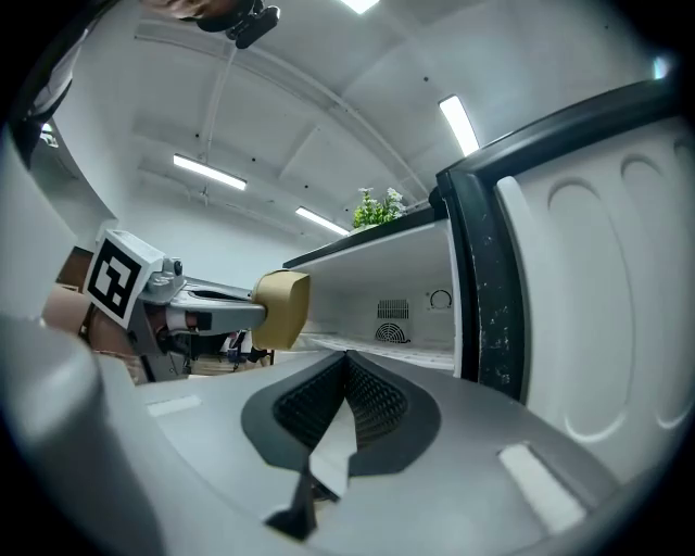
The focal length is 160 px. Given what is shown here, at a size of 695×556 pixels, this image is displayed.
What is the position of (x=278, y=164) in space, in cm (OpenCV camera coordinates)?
(-122.9, -194.2, 246.4)

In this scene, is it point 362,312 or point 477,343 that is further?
point 362,312

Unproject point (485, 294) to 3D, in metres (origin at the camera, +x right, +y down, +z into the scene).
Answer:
(0.081, 0.012, 0.079)

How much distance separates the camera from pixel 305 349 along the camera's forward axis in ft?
1.31

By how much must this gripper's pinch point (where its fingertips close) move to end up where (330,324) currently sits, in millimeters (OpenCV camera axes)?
(-44, 96, 367)

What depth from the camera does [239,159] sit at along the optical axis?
2180mm

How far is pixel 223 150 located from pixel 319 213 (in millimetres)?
2235

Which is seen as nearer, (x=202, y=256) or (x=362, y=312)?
(x=362, y=312)

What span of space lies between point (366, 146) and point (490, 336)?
8.917ft

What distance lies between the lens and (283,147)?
214.6 centimetres

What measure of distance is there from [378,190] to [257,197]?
8.252 ft

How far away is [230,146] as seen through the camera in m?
1.94

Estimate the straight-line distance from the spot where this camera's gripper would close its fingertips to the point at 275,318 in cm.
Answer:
11.4

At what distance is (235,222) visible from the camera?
3.16 m

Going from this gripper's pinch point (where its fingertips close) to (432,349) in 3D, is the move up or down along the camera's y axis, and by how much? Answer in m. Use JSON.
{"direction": "down", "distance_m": 0.085}

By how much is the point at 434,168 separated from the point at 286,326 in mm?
3324

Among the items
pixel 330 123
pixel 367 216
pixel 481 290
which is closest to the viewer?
pixel 481 290

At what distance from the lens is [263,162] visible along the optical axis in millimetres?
2384

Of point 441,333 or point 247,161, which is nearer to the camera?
point 441,333

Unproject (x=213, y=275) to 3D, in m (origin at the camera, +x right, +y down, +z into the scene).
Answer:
(-2.739, 0.026, 2.792)

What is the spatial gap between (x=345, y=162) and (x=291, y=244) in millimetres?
2453

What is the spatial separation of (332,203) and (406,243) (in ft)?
11.97

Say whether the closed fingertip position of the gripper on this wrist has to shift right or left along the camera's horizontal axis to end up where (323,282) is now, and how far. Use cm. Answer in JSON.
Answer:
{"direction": "left", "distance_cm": 5.8}

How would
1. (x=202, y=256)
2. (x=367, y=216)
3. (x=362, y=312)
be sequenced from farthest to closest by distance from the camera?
(x=202, y=256) > (x=362, y=312) > (x=367, y=216)

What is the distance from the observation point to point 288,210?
3.52 m

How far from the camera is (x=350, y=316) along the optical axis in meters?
0.49

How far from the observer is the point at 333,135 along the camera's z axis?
1960mm
